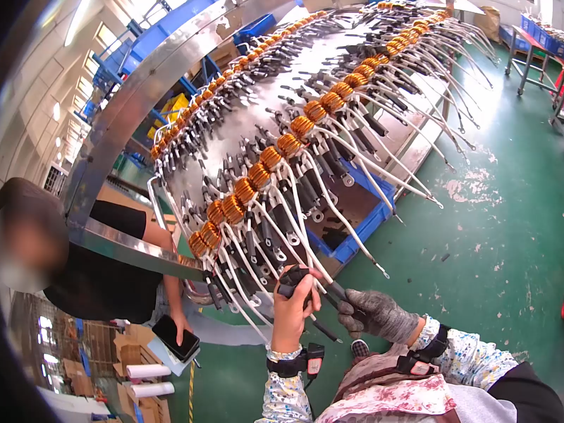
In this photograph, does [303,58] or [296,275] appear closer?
[296,275]

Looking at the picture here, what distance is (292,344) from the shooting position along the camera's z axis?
0.30 meters

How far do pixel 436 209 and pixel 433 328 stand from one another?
1140 mm

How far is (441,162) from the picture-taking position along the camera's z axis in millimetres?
1191

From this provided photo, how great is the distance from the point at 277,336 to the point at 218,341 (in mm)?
842

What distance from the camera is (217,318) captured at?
1296 millimetres

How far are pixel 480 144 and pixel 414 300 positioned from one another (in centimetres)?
133.8

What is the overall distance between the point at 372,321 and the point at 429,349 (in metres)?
0.11

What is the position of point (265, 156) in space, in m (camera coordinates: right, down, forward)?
(-0.038, -0.123, 0.480)

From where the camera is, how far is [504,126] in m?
1.08

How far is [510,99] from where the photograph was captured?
1078mm

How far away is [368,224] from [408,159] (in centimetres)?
84.8

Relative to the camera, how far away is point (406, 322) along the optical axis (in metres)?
0.24

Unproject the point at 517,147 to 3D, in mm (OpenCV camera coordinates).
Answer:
(1904, -556, 906)

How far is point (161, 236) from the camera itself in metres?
0.59

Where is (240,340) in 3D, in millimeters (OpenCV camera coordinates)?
(-228, 633, 929)

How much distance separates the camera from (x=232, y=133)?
0.75 m

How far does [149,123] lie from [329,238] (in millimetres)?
2374

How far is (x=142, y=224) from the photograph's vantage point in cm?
49.2
